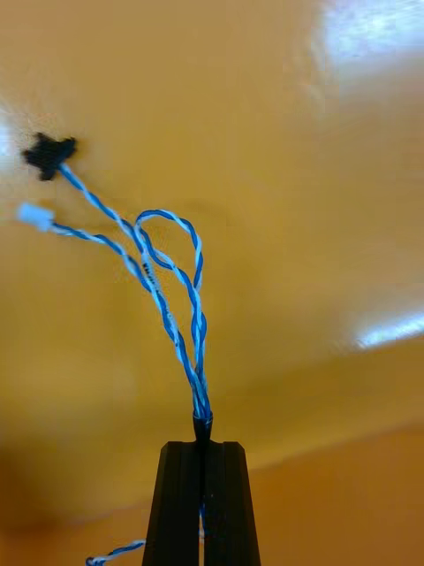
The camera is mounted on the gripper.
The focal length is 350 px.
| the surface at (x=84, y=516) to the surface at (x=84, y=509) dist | 0.004 metres |
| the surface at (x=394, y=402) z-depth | 0.151 metres |
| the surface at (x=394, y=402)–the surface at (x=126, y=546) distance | 0.129 metres |
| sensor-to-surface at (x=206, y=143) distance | 0.106 metres |
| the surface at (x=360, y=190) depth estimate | 0.116 metres |
